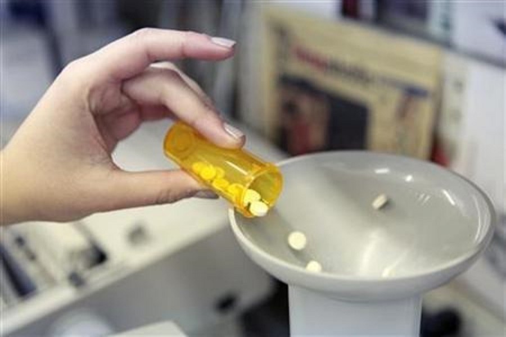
At its longest, the translucent plastic bottle located at [223, 168] measures roughly 63 millimeters.
